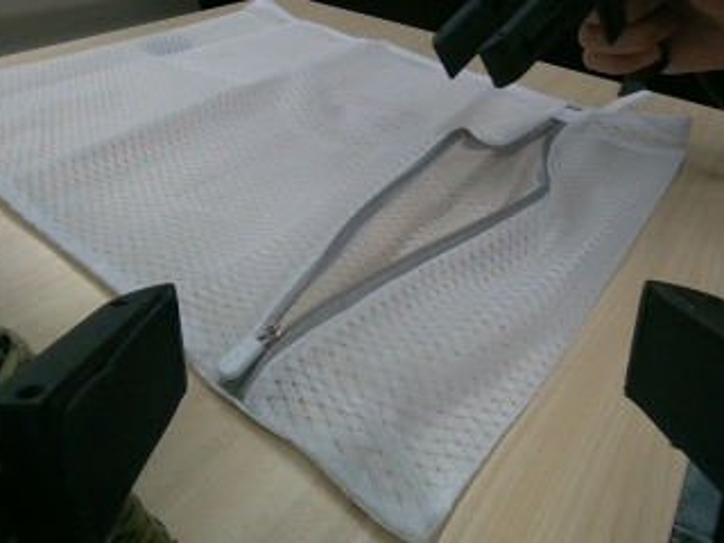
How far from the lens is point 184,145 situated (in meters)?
0.342

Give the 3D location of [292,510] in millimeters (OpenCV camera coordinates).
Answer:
(-24, 83, 170)

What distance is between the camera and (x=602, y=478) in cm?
18.6

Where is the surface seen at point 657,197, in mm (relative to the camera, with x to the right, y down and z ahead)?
(199, -50, 333)

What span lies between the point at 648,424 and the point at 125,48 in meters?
0.523

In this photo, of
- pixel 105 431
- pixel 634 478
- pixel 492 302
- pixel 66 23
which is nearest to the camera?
pixel 105 431

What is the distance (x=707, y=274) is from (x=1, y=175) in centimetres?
42.8

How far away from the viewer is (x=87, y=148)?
1.082 ft

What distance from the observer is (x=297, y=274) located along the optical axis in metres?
0.253

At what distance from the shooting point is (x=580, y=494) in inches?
7.11

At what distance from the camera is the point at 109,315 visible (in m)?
0.078

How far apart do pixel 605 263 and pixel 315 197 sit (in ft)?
0.569

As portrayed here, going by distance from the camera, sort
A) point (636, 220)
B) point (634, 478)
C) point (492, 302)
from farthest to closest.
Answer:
point (636, 220), point (492, 302), point (634, 478)

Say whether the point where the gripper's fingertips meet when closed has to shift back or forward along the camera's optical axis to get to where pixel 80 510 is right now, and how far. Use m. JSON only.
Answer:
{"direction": "back", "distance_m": 0.053}

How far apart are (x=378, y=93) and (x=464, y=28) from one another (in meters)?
0.168

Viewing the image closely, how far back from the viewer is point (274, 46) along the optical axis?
501 mm

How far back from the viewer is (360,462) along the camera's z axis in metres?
0.179

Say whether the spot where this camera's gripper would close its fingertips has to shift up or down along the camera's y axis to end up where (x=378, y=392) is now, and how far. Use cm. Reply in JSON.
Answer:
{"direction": "down", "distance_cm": 4.1}

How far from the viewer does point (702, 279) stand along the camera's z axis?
27.9 centimetres

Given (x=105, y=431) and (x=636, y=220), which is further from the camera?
(x=636, y=220)

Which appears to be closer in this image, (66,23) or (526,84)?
(526,84)

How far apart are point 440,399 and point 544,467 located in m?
0.046

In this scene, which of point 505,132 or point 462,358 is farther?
point 505,132

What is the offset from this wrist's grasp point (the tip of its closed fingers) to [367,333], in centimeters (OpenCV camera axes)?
(-0.6, 2.0, 10.2)

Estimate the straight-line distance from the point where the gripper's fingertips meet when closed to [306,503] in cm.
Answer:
9.8

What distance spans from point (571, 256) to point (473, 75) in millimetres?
265

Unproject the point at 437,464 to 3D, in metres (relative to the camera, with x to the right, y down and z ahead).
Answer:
(0.028, 0.072, 0.184)
